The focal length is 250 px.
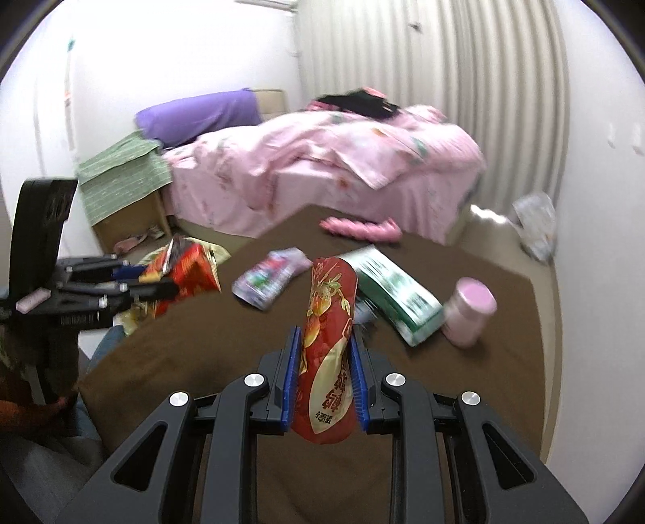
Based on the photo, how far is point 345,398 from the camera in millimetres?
94

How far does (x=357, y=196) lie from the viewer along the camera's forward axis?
563mm

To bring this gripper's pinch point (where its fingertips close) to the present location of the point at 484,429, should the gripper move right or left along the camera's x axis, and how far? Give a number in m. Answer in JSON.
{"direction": "right", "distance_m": 0.048}

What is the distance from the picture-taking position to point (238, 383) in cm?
7.3

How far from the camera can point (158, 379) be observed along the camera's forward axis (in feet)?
0.730

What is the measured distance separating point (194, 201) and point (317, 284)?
141.2 cm

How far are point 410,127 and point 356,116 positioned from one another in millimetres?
298

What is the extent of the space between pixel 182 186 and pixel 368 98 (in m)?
1.191

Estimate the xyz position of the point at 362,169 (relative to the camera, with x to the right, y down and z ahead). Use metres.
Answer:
(0.083, -0.210, 0.483)

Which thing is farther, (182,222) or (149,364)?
(182,222)

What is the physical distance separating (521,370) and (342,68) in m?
2.827

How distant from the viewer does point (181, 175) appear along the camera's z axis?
126.5cm

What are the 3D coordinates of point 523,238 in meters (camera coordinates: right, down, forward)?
(1.376, -0.226, 1.282)

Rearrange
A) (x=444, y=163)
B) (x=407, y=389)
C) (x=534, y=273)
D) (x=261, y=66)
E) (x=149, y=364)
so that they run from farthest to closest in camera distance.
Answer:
(x=261, y=66), (x=534, y=273), (x=444, y=163), (x=149, y=364), (x=407, y=389)

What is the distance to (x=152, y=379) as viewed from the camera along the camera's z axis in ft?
0.725

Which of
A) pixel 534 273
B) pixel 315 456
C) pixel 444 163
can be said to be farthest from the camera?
pixel 534 273

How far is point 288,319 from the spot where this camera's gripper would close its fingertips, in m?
0.185

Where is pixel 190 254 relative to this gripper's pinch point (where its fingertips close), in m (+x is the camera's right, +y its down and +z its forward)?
(-0.120, -0.052, 0.071)

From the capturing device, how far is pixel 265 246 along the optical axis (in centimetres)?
43.8

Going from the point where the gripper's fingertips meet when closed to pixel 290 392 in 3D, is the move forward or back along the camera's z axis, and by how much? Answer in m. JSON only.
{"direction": "back", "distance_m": 0.052}

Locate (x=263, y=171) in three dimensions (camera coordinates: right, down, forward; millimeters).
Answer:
(-176, -300, 692)

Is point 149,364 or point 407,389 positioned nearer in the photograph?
point 407,389

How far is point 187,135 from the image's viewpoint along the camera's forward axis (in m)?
1.580

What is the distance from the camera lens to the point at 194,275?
0.196 meters

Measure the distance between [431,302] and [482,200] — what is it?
2044mm

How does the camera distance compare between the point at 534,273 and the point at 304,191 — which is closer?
the point at 304,191

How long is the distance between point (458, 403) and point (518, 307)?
0.383 metres
